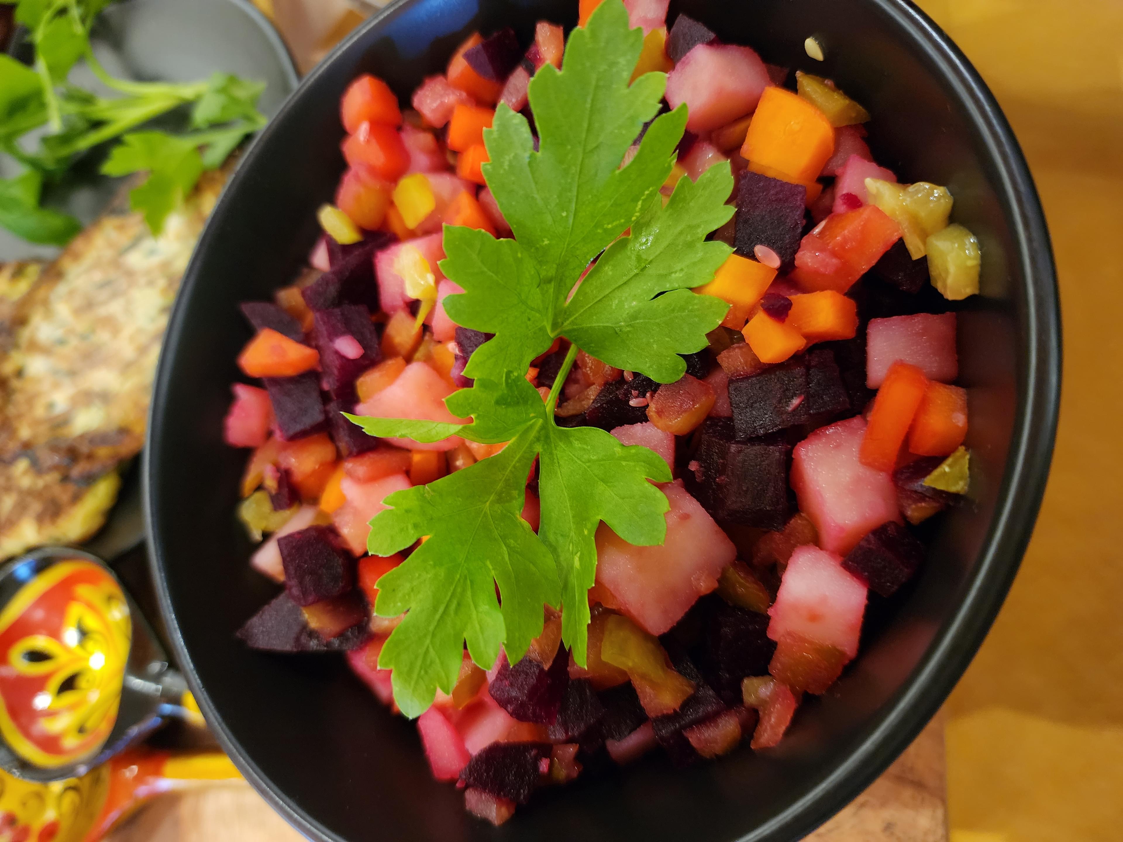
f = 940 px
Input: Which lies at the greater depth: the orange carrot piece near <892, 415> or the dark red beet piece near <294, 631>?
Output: the dark red beet piece
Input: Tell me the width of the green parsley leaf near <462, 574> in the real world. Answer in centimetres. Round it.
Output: roughly 3 cm
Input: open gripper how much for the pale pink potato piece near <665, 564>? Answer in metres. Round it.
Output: roughly 0.02 m
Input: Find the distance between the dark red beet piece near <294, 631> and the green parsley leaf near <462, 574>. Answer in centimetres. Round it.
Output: roughly 5 cm
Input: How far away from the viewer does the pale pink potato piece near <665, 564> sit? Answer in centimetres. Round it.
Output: roughly 14 cm
